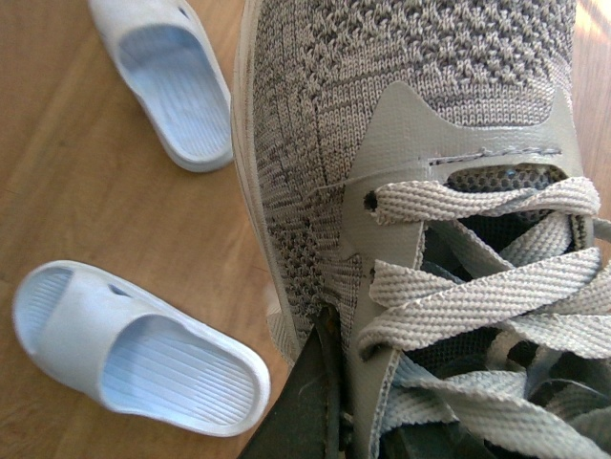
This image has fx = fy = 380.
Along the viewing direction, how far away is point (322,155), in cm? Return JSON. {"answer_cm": 8.3}
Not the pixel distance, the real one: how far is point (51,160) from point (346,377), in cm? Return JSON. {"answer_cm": 39.3}
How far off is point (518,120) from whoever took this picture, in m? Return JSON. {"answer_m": 0.075}
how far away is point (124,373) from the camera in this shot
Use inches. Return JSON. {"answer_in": 12.4}
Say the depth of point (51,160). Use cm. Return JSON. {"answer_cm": 36.0}
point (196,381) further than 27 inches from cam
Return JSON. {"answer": false}
